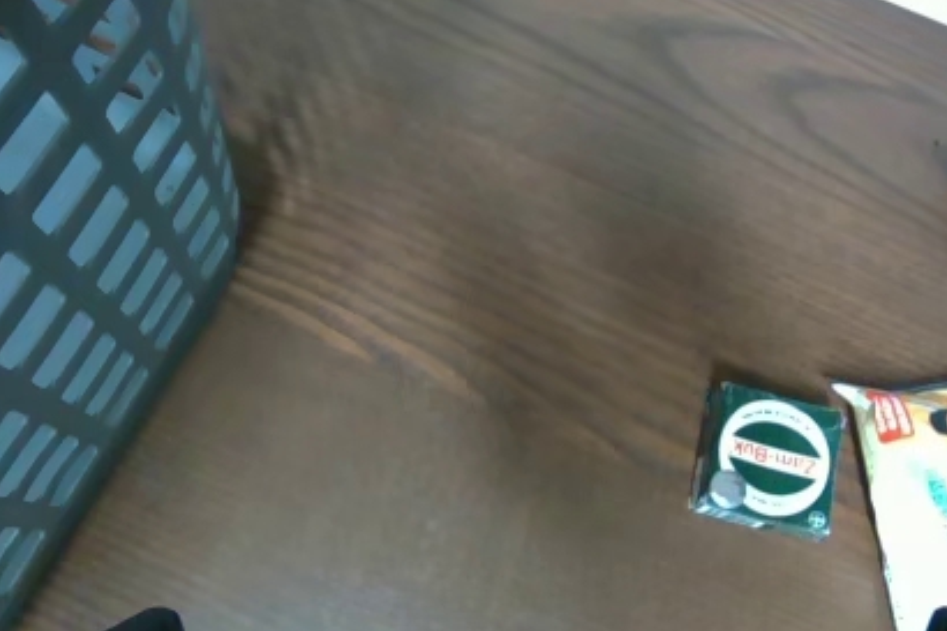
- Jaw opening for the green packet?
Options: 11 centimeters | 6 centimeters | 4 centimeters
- 6 centimeters
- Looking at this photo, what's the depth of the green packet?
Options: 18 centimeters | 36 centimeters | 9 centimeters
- 36 centimeters
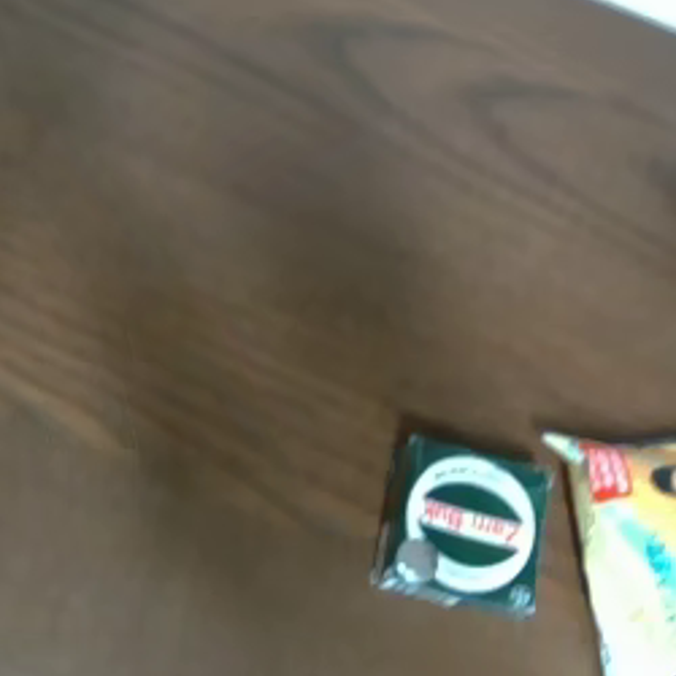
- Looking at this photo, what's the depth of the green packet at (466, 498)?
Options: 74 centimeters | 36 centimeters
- 36 centimeters
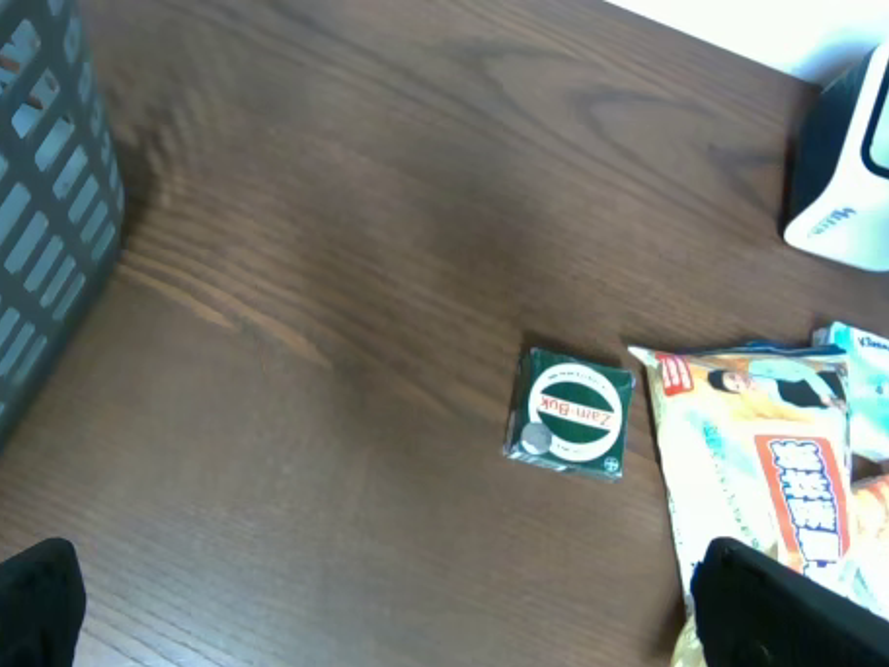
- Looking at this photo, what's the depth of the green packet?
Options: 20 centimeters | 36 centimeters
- 36 centimeters
